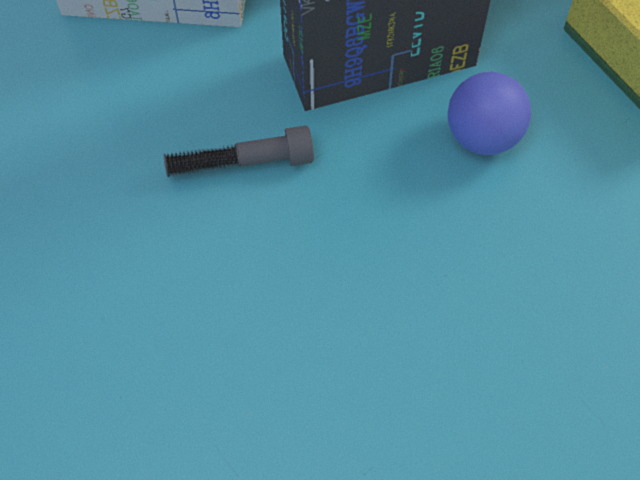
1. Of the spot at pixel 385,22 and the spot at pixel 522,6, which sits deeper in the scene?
The spot at pixel 522,6.
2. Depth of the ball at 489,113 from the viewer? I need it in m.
0.445 m.
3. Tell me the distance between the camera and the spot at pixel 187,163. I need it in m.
0.461 m.
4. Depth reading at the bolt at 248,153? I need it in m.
0.462 m.
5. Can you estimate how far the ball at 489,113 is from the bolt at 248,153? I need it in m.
0.115 m.
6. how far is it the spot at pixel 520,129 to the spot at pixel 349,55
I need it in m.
0.088 m.
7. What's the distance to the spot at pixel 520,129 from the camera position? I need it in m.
0.452 m.
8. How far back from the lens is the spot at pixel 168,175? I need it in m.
0.462 m.
